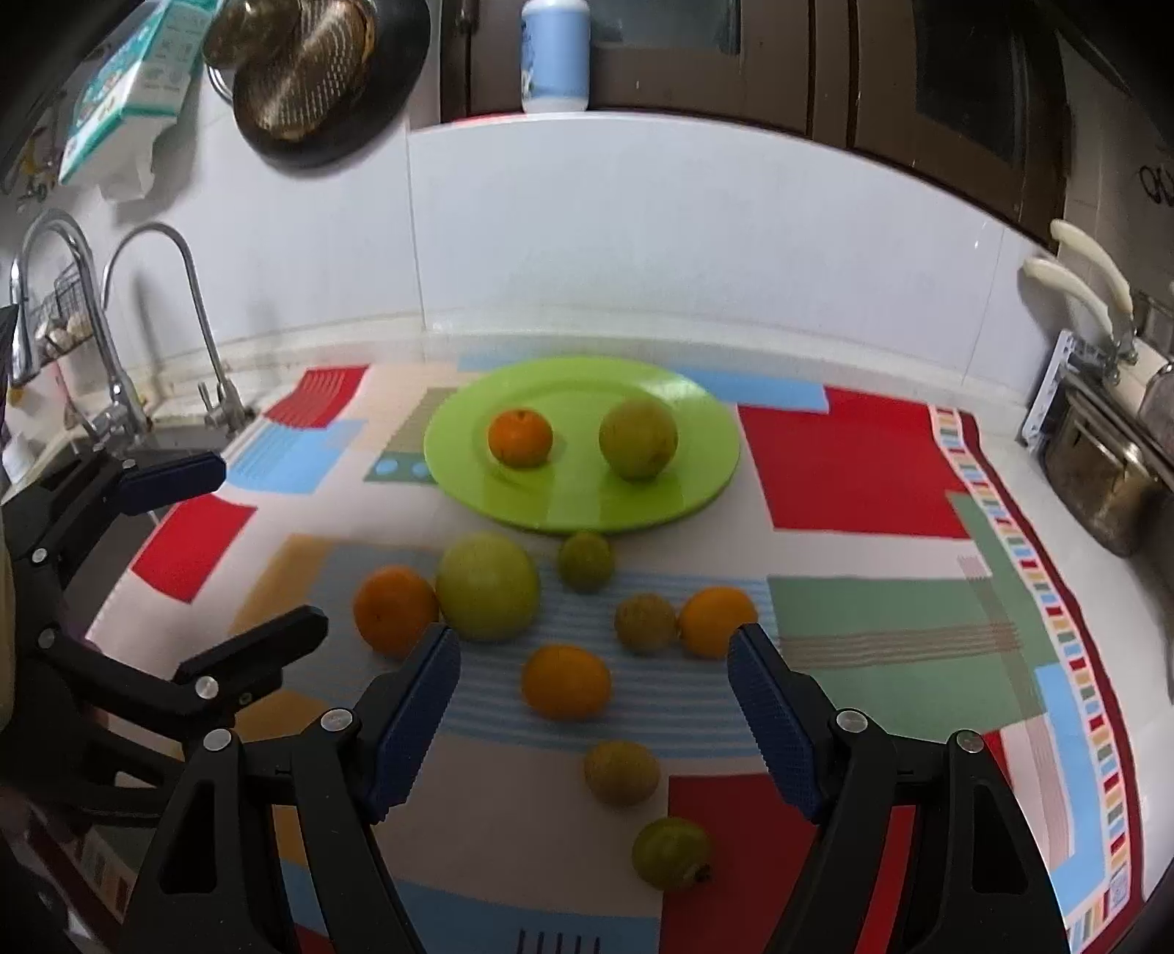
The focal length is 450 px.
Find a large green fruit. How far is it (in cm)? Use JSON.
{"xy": [488, 585], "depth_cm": 18.1}
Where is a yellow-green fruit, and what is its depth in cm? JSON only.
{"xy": [637, 439], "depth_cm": 26.1}
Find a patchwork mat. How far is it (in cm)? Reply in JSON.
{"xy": [866, 470], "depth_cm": 30.9}
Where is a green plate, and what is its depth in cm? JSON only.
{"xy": [704, 483], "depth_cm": 26.5}
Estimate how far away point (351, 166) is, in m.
0.29
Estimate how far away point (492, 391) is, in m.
0.35
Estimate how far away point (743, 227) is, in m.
0.32
